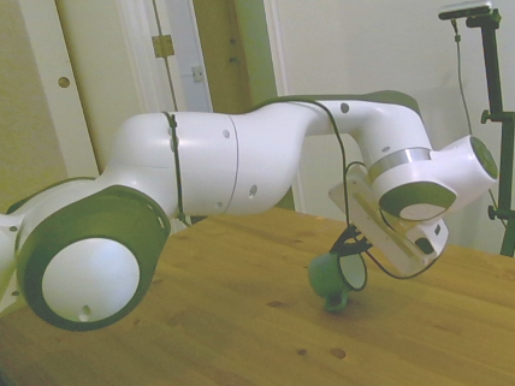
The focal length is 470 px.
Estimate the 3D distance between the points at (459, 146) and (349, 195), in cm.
21.2
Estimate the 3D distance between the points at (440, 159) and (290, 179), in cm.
22.0
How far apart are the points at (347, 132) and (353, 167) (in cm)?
11.6
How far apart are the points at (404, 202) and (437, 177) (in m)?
0.052
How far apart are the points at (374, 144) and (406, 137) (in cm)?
4.1
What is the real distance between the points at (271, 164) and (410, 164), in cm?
20.5
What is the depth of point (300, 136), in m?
0.512
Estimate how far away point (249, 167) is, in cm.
44.8
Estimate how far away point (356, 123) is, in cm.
63.4
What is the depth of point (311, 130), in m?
0.599
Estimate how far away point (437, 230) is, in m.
0.725
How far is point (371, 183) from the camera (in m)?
0.613
